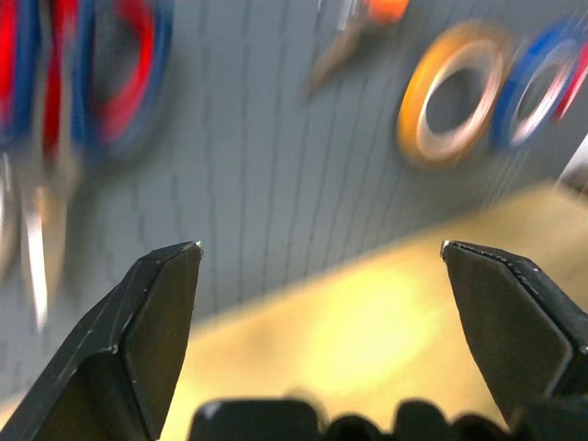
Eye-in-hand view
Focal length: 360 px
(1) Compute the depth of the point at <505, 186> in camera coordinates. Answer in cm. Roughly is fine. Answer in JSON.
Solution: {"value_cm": 52}
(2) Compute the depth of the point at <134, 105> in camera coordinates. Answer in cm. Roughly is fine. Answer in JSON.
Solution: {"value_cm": 18}
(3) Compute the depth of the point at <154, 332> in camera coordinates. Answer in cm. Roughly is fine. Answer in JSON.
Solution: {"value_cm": 7}
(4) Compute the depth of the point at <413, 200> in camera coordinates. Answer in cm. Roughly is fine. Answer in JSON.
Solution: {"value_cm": 40}
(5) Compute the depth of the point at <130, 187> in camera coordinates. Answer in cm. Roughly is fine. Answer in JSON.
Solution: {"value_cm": 21}
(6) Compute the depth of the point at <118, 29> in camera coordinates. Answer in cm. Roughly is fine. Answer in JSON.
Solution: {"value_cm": 16}
